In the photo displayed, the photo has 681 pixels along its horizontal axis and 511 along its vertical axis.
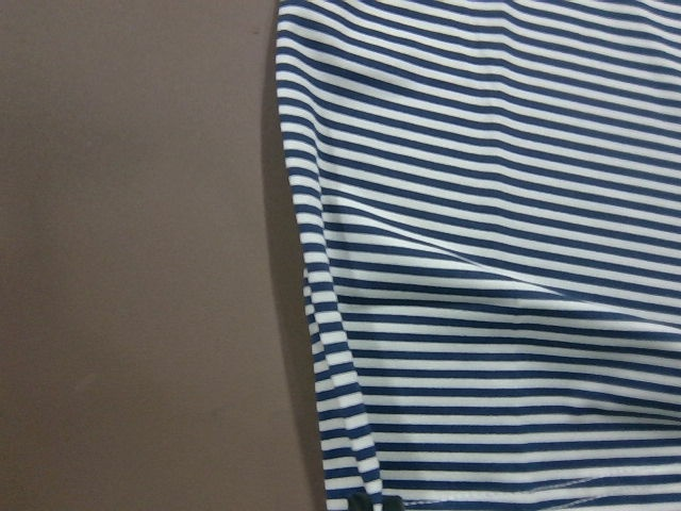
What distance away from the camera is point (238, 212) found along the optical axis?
0.565 ft

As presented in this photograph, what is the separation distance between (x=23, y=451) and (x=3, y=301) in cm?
4.8

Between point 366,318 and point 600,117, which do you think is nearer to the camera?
point 366,318

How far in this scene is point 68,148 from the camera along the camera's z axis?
16.8 cm

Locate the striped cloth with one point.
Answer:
(491,265)

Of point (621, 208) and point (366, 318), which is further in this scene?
point (621, 208)

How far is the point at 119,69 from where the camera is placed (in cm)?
17.3

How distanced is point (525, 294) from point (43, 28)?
7.58 inches

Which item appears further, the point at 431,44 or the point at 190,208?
the point at 431,44

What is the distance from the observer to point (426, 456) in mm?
170

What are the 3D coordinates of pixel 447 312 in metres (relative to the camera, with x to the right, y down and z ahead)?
(0.038, 0.019, 0.178)

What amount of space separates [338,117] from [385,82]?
2.3cm

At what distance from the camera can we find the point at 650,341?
18.1 centimetres

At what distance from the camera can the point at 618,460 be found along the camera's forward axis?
0.183 m

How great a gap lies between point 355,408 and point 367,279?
0.044 metres

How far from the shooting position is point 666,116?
20.7cm

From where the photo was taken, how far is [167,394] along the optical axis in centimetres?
16.3

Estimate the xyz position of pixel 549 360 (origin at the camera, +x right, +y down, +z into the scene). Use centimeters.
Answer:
(7.7, 3.8, 18.3)
